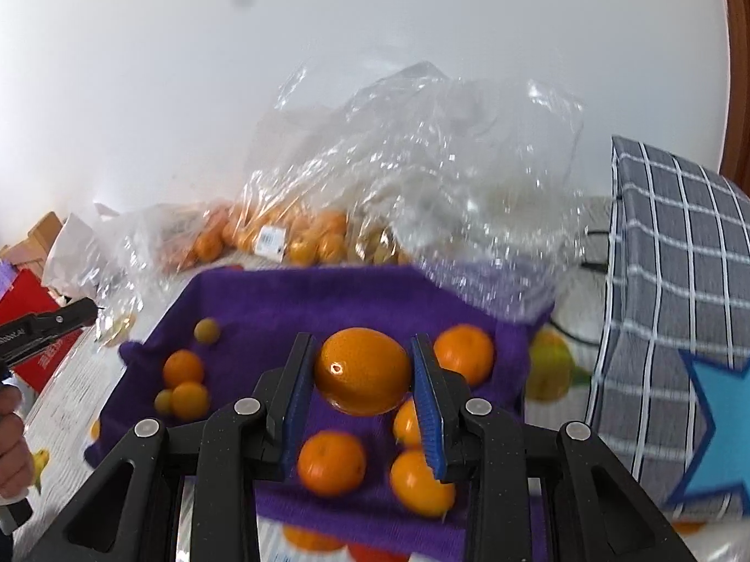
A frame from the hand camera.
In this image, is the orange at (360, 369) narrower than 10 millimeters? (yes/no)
no
